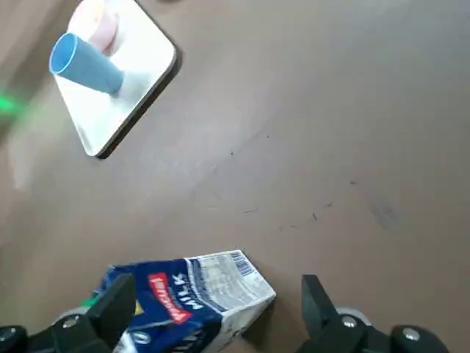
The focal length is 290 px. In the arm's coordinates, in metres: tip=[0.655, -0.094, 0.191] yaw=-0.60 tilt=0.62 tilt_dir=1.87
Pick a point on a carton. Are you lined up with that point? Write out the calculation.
Carton: at (191, 294)
Spot straight below the gripper: (311, 263)
Error right in the picture ≈ -0.072 m
Error up in the picture ≈ -0.022 m
Picture right, in the arm's axes = (cos(yaw), sin(yaw)) = (cos(-0.60), sin(-0.60)) = (0.825, -0.565)
Picture up, in the arm's axes = (-sin(yaw), cos(yaw)) = (0.565, 0.825)
Move = error right · picture right + error up · picture up = -0.072 · (0.825, -0.565) + (-0.022) · (0.565, 0.825) = (-0.072, 0.023) m
New position = tip + move = (0.655, -0.094) + (-0.072, 0.023) = (0.583, -0.071) m
Distance to move = √((-0.072)² + 0.023²) = 0.076 m
Lined up (within 0.02 m)? 0.076 ≥ 0.02, so no
